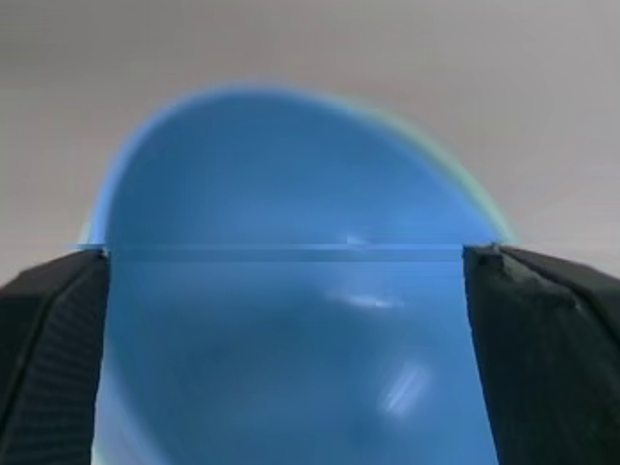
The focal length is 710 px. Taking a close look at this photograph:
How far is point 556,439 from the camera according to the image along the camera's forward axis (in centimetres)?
7.7

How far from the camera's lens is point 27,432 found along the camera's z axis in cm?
6.3

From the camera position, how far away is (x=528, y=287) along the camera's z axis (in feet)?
0.279

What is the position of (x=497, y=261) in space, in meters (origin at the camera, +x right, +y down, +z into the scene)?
(0.024, 0.004, 0.094)

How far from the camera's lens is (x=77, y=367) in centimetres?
8.1

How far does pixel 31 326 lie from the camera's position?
69mm

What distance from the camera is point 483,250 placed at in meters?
0.094

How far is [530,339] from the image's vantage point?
0.083 m

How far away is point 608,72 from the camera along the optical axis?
378mm

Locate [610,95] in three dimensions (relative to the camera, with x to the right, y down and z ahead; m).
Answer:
(0.151, -0.070, 0.370)

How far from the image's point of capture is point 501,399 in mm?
91
